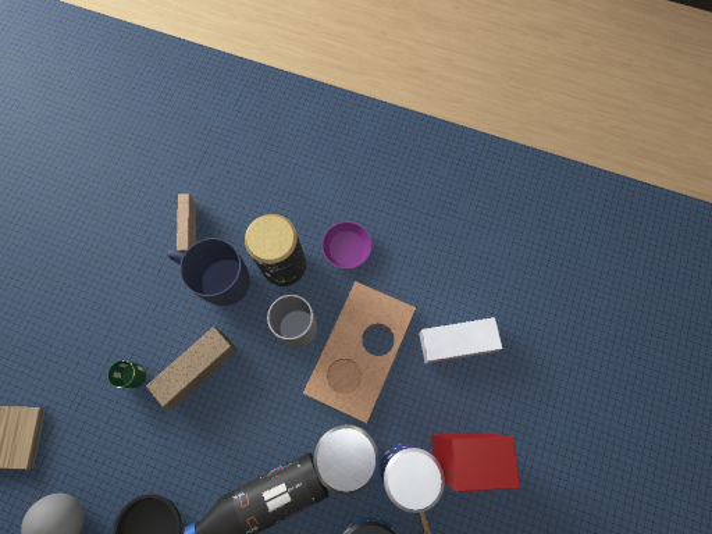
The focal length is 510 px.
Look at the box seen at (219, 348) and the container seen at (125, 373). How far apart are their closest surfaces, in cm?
approx. 2.1 cm
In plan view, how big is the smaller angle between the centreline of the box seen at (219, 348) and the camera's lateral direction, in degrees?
approx. 44 degrees
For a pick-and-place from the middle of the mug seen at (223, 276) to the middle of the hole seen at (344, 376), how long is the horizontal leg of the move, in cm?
approx. 22.1 cm
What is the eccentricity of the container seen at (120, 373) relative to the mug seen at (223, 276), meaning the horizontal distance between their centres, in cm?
approx. 17.9 cm
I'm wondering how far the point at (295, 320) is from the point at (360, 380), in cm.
approx. 12.4 cm
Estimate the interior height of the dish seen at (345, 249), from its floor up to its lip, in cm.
approx. 1.4 cm
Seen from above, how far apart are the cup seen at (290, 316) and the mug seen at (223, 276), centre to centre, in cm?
approx. 12.8 cm
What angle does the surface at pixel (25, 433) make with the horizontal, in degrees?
approx. 1 degree
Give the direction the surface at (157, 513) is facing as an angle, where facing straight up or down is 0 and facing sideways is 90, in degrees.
approx. 0 degrees
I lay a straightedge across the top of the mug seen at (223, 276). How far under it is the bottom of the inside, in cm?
approx. 7.8 cm
